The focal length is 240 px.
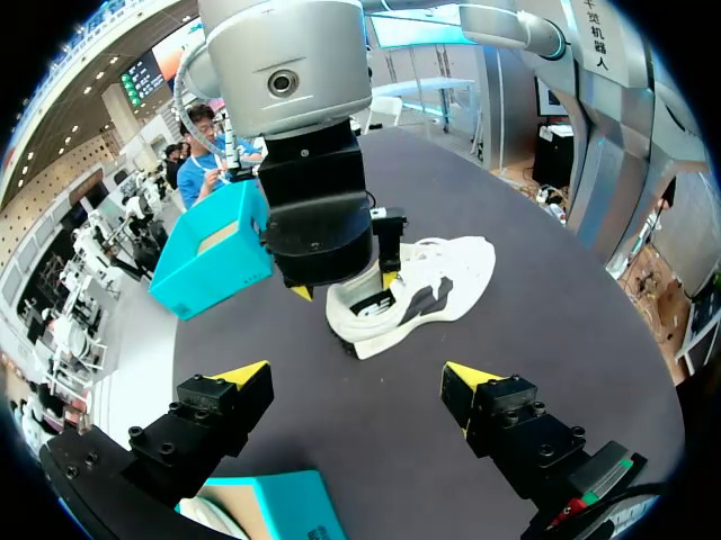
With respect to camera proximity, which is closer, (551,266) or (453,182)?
(551,266)

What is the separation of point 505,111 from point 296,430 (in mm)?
2262

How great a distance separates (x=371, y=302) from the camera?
357mm

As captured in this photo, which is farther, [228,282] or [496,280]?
[228,282]

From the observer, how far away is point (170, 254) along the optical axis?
0.537 meters

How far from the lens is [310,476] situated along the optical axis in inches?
9.42

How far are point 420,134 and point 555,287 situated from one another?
122.69 inches

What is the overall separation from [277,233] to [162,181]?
6636 millimetres

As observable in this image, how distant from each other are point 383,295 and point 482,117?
6.734ft

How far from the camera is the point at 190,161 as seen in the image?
3.237 feet

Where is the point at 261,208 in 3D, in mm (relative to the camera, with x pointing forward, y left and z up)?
(665, 293, 204)

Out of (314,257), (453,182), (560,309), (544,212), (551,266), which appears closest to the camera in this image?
(314,257)

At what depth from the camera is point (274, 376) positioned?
0.363m

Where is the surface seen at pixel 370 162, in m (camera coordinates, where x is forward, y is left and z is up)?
(0.751, -0.041, 0.387)

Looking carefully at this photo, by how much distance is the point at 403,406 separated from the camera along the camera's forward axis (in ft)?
0.944

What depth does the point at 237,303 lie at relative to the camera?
495mm

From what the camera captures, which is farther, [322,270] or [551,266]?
[551,266]

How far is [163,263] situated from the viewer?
1.618 ft

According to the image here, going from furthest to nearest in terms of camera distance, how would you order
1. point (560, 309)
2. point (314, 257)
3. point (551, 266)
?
point (551, 266)
point (560, 309)
point (314, 257)

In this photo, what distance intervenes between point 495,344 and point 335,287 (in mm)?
249

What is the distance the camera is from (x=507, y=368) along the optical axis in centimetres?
27.5

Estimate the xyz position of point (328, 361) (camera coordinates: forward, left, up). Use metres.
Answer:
(0.359, 0.047, -0.136)

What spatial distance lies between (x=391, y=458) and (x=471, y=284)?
273 millimetres
